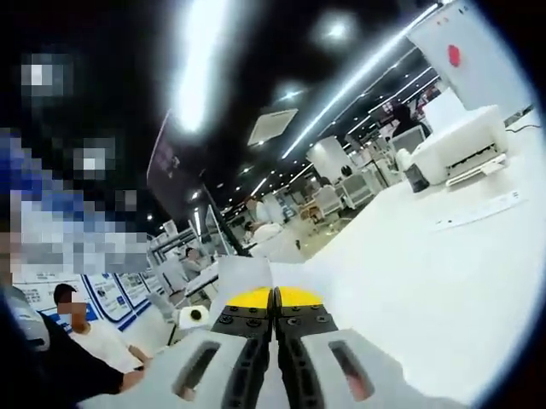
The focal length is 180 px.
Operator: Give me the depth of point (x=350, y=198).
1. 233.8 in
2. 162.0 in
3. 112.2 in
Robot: 3.
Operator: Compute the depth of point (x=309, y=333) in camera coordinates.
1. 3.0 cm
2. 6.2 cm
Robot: 2.
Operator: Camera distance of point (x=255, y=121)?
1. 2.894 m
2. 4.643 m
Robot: 1.
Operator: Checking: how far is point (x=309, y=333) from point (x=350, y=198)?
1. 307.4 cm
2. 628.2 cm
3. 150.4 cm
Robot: 1.
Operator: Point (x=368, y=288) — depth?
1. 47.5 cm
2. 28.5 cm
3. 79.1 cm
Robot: 2.
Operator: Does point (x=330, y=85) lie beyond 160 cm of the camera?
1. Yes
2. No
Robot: 1.
